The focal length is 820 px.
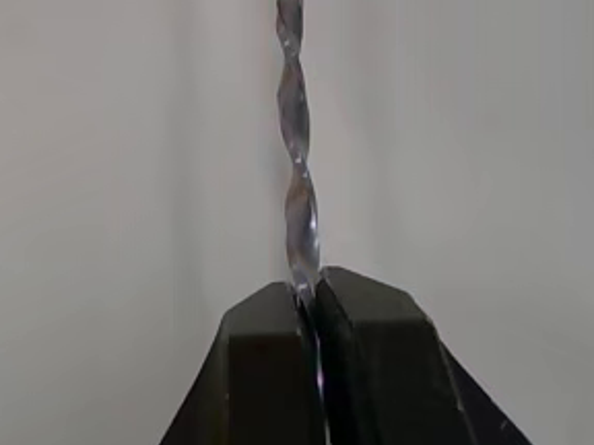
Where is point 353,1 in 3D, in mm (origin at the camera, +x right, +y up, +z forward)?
(11, 44, 163)

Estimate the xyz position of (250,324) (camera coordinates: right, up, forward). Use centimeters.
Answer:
(-0.5, -1.0, 7.8)

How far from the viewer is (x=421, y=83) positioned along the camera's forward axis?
148mm

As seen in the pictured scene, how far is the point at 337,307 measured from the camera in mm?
82

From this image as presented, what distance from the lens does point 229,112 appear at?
149mm

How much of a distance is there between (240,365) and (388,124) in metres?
0.080

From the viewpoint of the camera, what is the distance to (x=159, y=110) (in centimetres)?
15.2

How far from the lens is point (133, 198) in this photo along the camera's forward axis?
0.459 ft

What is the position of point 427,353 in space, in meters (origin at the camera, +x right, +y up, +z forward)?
(0.012, -0.012, 0.074)

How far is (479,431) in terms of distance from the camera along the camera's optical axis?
68 millimetres

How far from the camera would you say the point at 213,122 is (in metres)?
0.148

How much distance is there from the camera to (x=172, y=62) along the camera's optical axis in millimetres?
159

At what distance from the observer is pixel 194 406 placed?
0.240 ft
